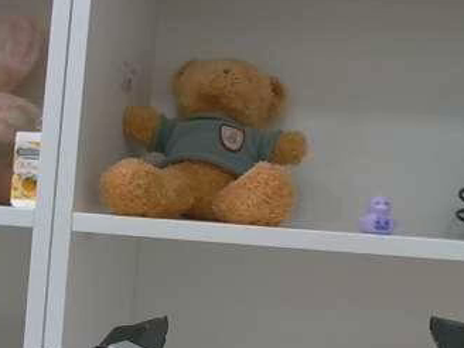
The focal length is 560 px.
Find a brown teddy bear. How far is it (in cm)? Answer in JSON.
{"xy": [225, 171], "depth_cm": 64.0}
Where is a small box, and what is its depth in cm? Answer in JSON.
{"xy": [27, 153], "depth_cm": 57.0}
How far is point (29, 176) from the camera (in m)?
0.569
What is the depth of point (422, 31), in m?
0.760
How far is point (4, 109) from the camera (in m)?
0.661
